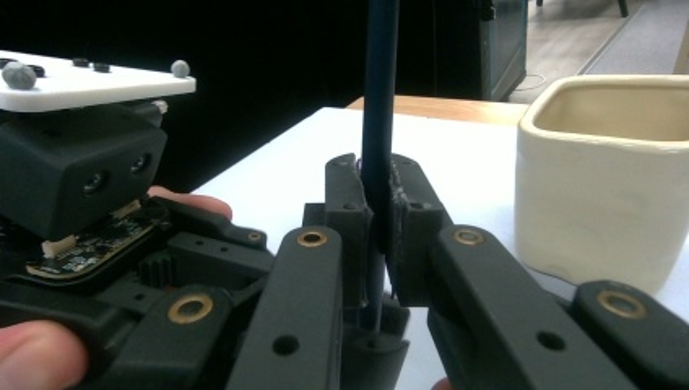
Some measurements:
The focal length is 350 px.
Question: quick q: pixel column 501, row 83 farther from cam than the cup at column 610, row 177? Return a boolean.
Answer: True

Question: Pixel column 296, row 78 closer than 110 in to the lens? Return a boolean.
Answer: True

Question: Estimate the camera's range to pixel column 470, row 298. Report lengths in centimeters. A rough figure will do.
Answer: About 6 cm.

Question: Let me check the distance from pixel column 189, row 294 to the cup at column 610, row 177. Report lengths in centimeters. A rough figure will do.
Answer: Just about 19 cm.

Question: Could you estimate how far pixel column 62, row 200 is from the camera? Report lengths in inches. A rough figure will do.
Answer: About 4 in.

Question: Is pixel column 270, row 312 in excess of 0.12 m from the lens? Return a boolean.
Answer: False

